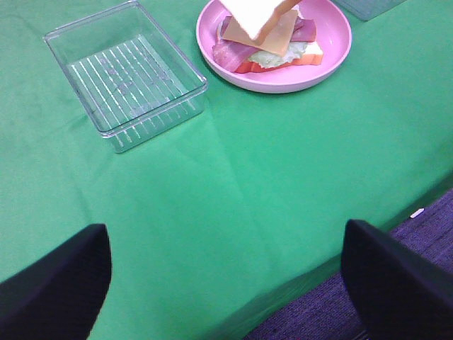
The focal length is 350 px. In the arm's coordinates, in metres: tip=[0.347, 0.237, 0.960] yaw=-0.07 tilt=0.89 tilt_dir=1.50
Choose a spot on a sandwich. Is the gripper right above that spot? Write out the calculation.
Sandwich: at (241, 51)
Going straight down, the gripper lands at: (219, 316)
Error right in the picture ≈ 0.025 m
Error up in the picture ≈ 0.312 m
Picture right, in the arm's axes = (cos(yaw), sin(yaw)) = (cos(-0.07), sin(-0.07)) = (0.998, -0.070)
Picture up, in the arm's axes = (-sin(yaw), cos(yaw)) = (0.070, 0.998)
Move = error right × picture right + error up × picture up = 0.025 × (0.998, -0.070) + 0.312 × (0.070, 0.998) = (0.047, 0.310) m
Target = tip + move = (0.347, 0.237) + (0.047, 0.310) = (0.394, 0.547) m
Distance to move = √(0.047² + 0.310²) = 0.314 m
Lined up (within 0.02 m)? 0.314 ≥ 0.02, so no
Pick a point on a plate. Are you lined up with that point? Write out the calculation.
Plate: at (334, 38)
Going straight down, the gripper lands at: (219, 316)
Error right in the picture ≈ 0.158 m
Error up in the picture ≈ 0.355 m
Picture right, in the arm's axes = (cos(yaw), sin(yaw)) = (cos(-0.07), sin(-0.07)) = (0.998, -0.070)
Picture up, in the arm's axes = (-sin(yaw), cos(yaw)) = (0.070, 0.998)
Move = error right × picture right + error up × picture up = 0.158 × (0.998, -0.070) + 0.355 × (0.070, 0.998) = (0.183, 0.343) m
Target = tip + move = (0.347, 0.237) + (0.183, 0.343) = (0.530, 0.580) m
Distance to move = √(0.183² + 0.343²) = 0.389 m
Lined up (within 0.02 m)? 0.389 ≥ 0.02, so no
